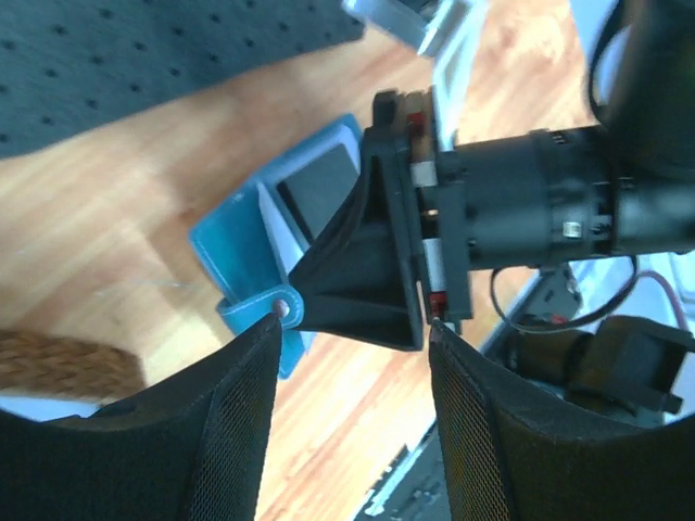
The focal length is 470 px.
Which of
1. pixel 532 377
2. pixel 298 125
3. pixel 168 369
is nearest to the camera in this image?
pixel 168 369

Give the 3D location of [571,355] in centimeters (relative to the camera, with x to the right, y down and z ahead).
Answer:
(19.1, 8.1, 39.4)

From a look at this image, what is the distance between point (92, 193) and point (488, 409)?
0.24 metres

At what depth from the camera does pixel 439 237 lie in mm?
181

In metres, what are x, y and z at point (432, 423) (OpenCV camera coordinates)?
(0.075, 0.144, 0.410)

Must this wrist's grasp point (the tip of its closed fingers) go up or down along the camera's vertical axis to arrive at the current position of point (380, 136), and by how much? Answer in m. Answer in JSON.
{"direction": "up", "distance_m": 0.064}

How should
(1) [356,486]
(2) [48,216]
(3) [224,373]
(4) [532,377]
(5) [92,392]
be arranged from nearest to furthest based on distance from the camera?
(3) [224,373]
(5) [92,392]
(2) [48,216]
(1) [356,486]
(4) [532,377]

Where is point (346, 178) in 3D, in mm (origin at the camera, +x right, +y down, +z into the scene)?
(0, -53, 307)

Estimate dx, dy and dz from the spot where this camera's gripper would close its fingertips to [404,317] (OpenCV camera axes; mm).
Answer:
(25, 7, 71)

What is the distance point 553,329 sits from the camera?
0.41m

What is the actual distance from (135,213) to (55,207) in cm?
3.7

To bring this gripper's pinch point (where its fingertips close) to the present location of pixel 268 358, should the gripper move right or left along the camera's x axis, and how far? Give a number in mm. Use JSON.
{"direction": "left", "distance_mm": 22}

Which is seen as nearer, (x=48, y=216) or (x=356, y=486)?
(x=48, y=216)

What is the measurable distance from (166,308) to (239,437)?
19.9 cm

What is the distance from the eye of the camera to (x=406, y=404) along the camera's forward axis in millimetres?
390

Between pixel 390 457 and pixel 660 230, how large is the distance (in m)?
0.29

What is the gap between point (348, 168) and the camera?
0.31 meters

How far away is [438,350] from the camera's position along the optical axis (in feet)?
0.40

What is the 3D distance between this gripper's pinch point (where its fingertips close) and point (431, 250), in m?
0.06

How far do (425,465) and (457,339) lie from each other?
33.2 centimetres

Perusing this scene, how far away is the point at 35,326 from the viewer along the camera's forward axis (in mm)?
239

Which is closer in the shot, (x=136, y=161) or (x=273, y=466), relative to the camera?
(x=136, y=161)

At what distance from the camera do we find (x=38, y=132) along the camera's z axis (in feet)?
0.73

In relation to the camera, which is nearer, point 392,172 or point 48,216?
point 392,172

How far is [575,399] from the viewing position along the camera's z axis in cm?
36.6

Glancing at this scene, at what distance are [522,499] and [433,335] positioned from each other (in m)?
0.07

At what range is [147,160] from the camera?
259mm
